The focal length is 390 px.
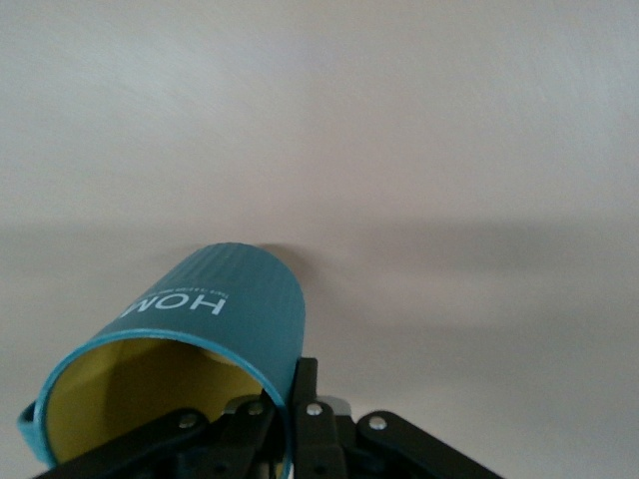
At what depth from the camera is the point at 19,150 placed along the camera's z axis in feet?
0.74

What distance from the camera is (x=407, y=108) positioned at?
0.21m

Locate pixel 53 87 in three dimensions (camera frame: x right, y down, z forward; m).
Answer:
(-0.153, -0.088, 0.218)

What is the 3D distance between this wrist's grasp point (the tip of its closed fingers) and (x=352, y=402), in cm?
10.9

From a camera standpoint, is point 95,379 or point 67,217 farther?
point 67,217

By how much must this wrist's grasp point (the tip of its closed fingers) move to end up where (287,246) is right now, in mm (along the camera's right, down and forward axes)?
(-10, -56, 71)

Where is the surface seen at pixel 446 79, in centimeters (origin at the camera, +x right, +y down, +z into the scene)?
(6.9, -8.9, 21.1)

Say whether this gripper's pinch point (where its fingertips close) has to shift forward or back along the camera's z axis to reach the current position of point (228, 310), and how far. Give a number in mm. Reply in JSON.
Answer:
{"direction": "back", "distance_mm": 35}

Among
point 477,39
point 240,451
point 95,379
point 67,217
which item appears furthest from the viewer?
point 67,217

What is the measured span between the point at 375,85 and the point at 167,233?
0.15 metres

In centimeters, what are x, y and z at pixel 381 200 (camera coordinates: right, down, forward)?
(3.5, -2.4, 22.7)

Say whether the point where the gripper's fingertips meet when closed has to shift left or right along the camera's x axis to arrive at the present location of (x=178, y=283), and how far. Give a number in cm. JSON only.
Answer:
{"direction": "left", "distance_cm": 4.1}

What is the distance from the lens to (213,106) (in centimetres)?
21.8

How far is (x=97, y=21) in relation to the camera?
0.21m

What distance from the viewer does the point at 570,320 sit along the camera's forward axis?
24.0cm

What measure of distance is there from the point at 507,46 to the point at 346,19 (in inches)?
3.46

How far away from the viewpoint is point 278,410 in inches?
4.86

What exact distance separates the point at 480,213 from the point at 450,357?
9.5 cm

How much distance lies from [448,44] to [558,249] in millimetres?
136

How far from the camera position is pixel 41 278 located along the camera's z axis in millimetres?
244

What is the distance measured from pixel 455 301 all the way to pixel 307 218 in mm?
106

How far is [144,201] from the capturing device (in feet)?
0.76

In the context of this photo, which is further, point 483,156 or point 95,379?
point 483,156

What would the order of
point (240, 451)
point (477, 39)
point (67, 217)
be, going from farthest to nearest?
point (67, 217), point (477, 39), point (240, 451)

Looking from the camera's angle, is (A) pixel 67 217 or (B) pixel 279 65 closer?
(B) pixel 279 65

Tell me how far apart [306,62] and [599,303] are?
0.23 meters

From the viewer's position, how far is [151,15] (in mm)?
208
